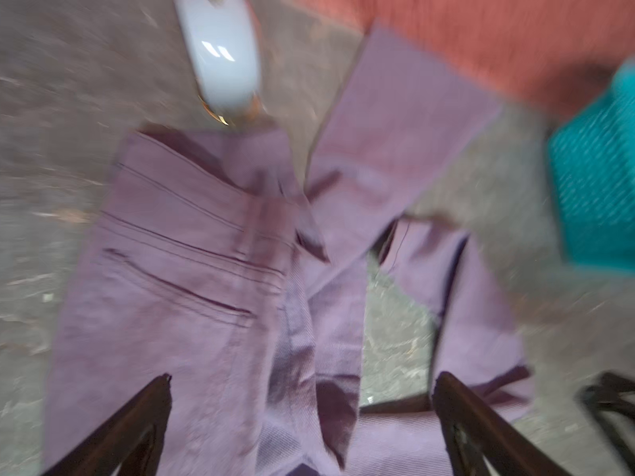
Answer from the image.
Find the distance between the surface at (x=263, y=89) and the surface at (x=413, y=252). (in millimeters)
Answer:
250 millimeters
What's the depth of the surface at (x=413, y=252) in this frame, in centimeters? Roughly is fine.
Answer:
33 centimeters
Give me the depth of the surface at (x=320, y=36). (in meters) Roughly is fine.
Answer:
0.34 meters
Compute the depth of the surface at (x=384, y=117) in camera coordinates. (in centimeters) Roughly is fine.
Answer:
35 centimeters
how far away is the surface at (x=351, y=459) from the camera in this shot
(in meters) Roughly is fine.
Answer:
0.27 meters
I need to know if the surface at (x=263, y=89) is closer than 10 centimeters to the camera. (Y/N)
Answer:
N
